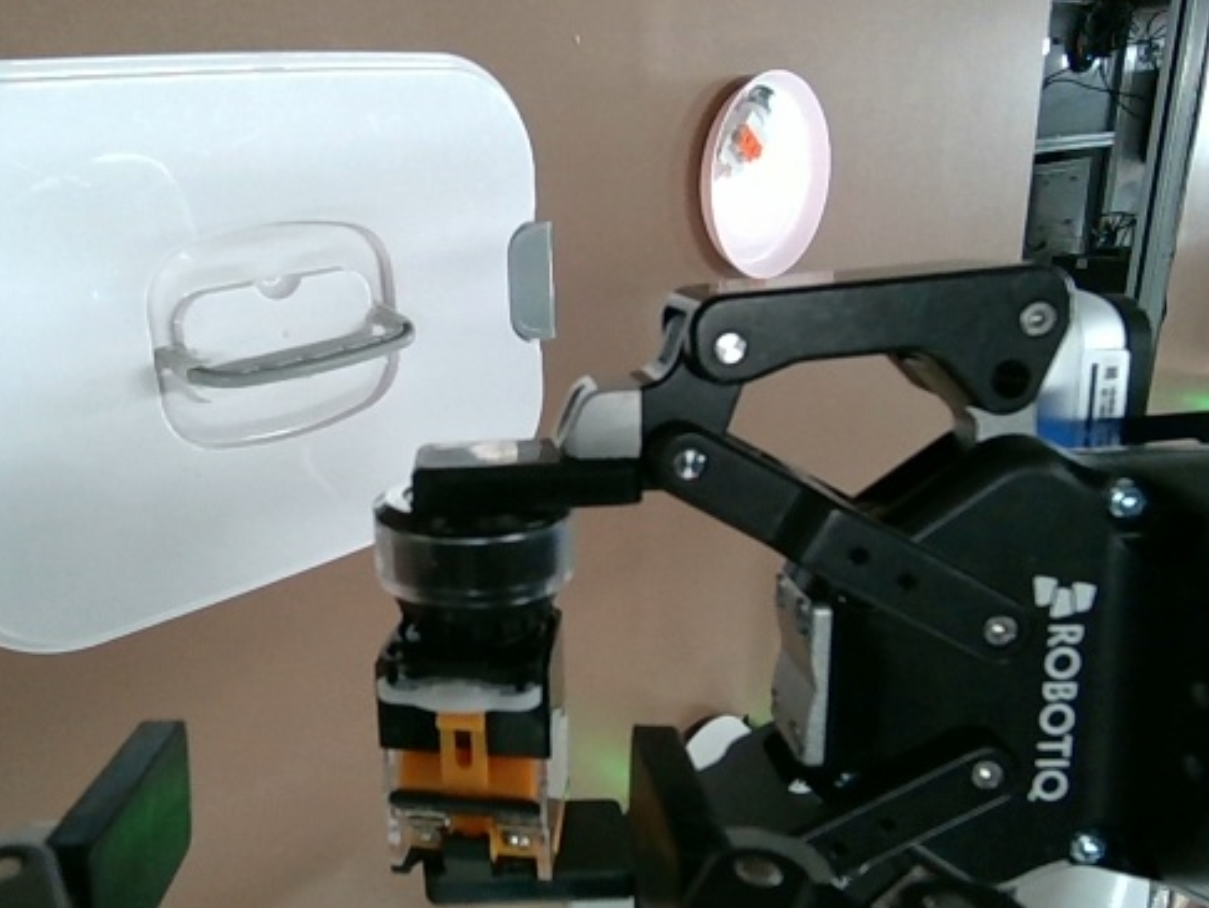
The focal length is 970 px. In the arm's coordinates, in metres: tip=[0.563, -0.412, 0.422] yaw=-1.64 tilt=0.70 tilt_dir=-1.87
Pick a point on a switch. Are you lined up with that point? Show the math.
Switch: pixel (466, 670)
Spot straight below the gripper: (389, 779)
Offset right in the picture: about 0.010 m
Offset up in the picture: about 0.022 m
Picture right, in the arm's axes = (cos(yaw), sin(yaw)) = (cos(-1.64), sin(-1.64)) = (-0.069, -0.998)
Picture up, in the arm's axes = (-sin(yaw), cos(yaw)) = (0.998, -0.069)
Move = offset right * picture right + offset up * picture up = 0.010 * (-0.069, -0.998) + 0.022 * (0.998, -0.069) = (0.021, -0.011) m
Goal = tip + move = (0.563, -0.412) + (0.021, -0.011) = (0.584, -0.423) m
Distance to move = sqrt(0.021^2 + (-0.011)^2) = 0.024 m
Lined up (within 0.02 m)? 0.024 >= 0.02, so no
